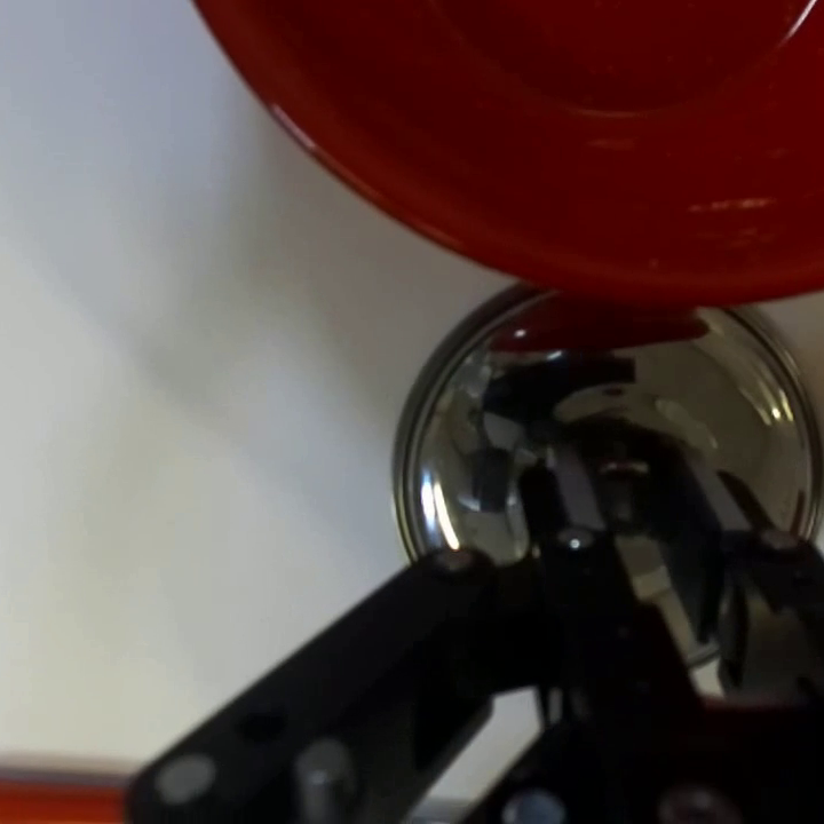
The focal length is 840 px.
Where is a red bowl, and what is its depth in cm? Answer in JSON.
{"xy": [654, 150], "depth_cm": 16.7}
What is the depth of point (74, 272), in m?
0.180
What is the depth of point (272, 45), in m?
0.117
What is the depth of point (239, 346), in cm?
18.2
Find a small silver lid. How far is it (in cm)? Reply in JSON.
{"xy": [683, 373], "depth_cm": 18.0}
